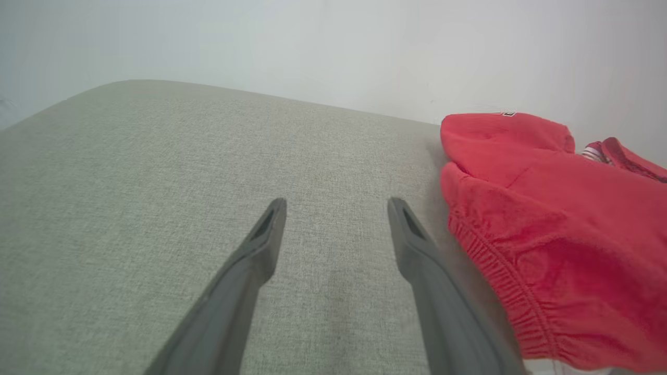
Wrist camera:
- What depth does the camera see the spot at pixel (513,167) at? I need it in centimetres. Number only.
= 22.7
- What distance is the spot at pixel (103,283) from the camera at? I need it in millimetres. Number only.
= 143
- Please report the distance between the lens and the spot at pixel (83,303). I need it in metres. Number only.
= 0.133
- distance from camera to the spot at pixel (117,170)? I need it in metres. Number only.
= 0.210
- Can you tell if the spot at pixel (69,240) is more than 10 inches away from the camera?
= no
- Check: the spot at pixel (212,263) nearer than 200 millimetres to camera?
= yes
